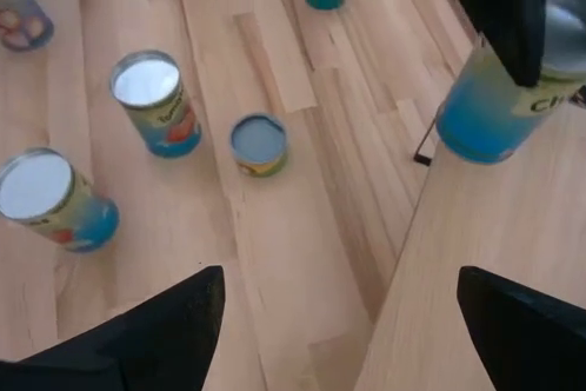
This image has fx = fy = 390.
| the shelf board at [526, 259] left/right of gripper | Right |
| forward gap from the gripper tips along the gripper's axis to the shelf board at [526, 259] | 13.9 cm |
